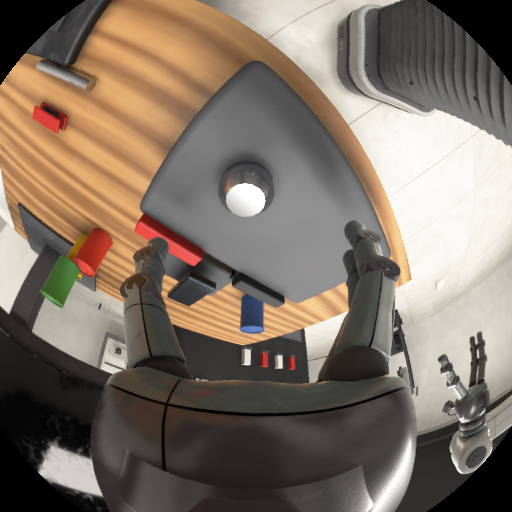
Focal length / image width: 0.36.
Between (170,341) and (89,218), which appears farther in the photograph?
(89,218)

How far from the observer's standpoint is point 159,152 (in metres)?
0.203

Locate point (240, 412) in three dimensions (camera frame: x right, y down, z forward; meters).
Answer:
(-0.003, 0.026, 0.023)

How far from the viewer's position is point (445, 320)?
279.8 centimetres

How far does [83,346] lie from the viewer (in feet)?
6.890

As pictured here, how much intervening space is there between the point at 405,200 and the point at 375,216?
134.5cm

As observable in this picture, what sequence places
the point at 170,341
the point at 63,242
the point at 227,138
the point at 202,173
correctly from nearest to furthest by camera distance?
the point at 170,341
the point at 227,138
the point at 202,173
the point at 63,242

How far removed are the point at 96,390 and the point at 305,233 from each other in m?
0.568

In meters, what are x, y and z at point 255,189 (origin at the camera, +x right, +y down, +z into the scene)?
(0.000, -0.045, 0.121)

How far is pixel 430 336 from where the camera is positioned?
2.973 m

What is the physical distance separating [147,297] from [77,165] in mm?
339

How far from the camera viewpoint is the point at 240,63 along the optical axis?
0.124 meters

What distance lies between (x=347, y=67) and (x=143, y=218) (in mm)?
892

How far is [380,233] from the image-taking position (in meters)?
0.181

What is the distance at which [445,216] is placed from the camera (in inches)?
41.41

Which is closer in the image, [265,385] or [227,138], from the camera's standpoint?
[265,385]

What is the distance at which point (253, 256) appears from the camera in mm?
212

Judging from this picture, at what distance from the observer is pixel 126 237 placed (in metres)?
0.322

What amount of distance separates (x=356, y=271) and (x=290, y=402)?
0.098 metres

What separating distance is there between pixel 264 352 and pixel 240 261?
45.16 inches

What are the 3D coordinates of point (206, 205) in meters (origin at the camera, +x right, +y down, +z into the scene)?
(-0.045, -0.046, 0.160)

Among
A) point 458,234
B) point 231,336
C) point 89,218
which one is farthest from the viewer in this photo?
point 458,234

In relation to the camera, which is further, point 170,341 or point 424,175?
point 424,175
